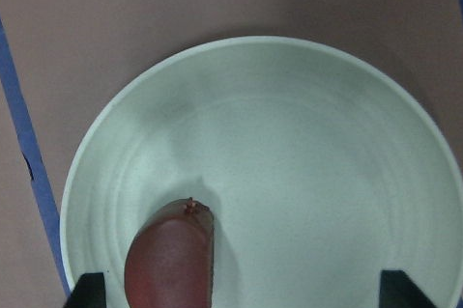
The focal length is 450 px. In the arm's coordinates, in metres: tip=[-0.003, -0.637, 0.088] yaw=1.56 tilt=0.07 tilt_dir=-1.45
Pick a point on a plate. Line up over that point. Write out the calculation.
Plate: at (325, 173)
Where the gripper would land: (238, 210)
Offset right in the picture ~ 0.045 m
Offset up in the picture ~ 0.021 m
Picture right, in the arm's axes = (cos(yaw), sin(yaw)) = (cos(1.56), sin(1.56)) = (0.011, 1.000)
Picture up, in the arm's axes = (-sin(yaw), cos(yaw)) = (-1.000, 0.011)
Move = offset right * picture right + offset up * picture up = 0.045 * (0.011, 1.000) + 0.021 * (-1.000, 0.011) = (-0.021, 0.045) m
Goal = tip + move = (-0.003, -0.637) + (-0.021, 0.045) = (-0.024, -0.592) m
Length of the move = sqrt((-0.021)**2 + 0.045**2) = 0.050 m
Lined up already (within 0.02 m)? 0.050 >= 0.02, so no
